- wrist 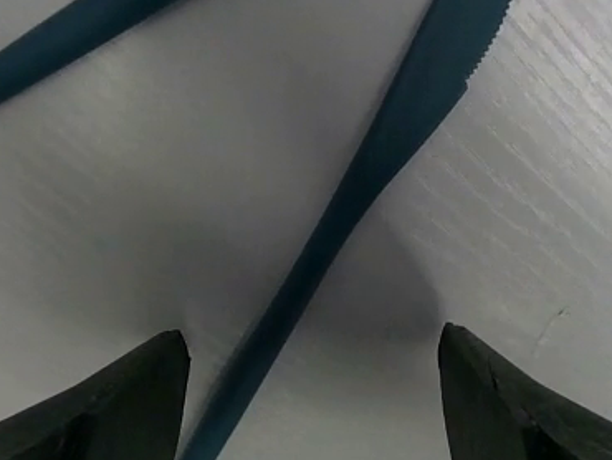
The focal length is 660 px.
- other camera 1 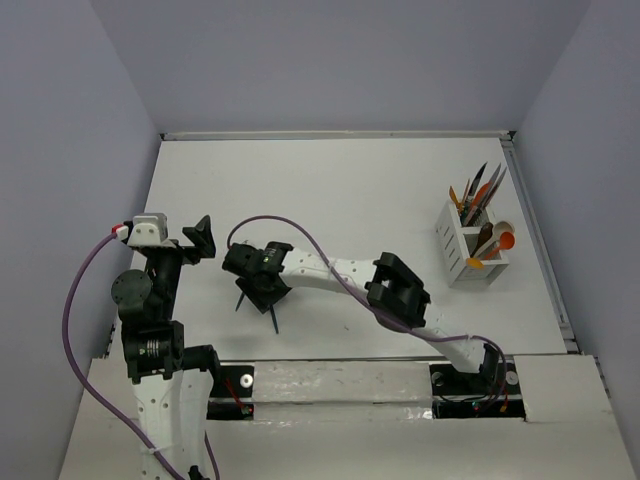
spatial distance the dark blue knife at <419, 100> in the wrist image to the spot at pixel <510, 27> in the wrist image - 21 millimetres
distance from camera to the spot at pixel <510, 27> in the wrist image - 120 millimetres
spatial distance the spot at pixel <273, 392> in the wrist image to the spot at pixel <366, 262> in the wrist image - 43 millimetres
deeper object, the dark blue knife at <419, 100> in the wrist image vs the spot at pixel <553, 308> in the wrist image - The spot at pixel <553, 308> in the wrist image
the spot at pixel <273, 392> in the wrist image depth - 161 millimetres
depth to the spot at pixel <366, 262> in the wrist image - 143 millimetres
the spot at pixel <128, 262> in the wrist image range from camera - 144 millimetres
